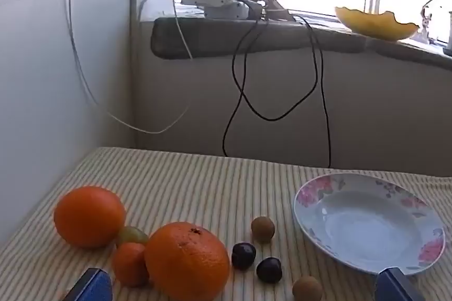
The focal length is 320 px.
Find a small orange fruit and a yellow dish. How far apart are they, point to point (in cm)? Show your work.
Small orange fruit: pixel (187, 261), depth ~ 23.1 cm
Yellow dish: pixel (373, 25), depth ~ 53.5 cm
Offset across the image ~ 46.1 cm
Depth offset = 53.5 - 23.1 = 30.4 cm
Straight-line distance = sqrt(offset across the image**2 + depth offset**2) = sqrt(46.1**2 + 30.4**2) = 55.2 cm
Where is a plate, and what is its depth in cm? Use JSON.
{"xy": [373, 226], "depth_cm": 34.9}
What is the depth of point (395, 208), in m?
0.364
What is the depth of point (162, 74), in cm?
60.4
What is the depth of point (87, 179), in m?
0.403
